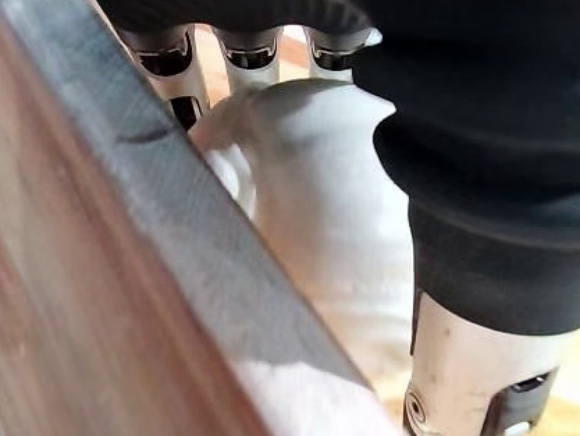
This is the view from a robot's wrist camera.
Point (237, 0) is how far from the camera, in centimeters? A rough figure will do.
8 cm
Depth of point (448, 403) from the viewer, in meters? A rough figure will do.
0.07 m
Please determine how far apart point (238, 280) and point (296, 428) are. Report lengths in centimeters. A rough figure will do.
2 cm
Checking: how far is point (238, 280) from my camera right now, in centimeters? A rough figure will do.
6 cm
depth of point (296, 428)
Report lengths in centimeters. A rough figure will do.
5 cm
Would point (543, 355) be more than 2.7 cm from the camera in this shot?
yes
